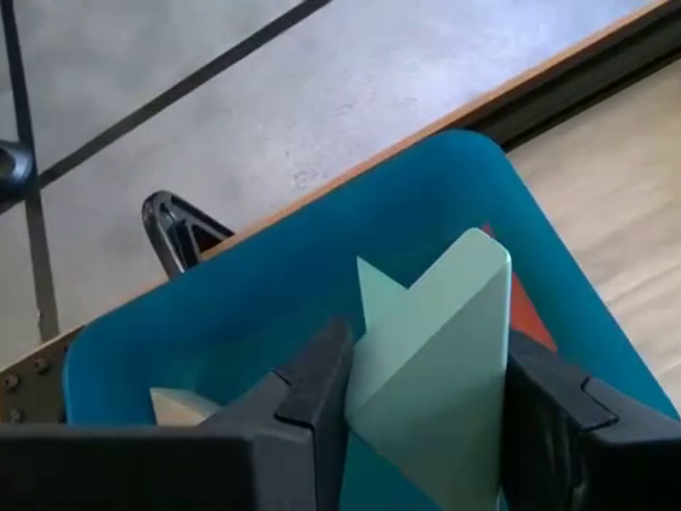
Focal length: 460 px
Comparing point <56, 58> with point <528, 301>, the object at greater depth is point <56, 58>.
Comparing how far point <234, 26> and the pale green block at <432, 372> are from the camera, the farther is point <234, 26>.
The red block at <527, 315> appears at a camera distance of 0.6 feet.
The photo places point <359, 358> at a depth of 0.3 feet.
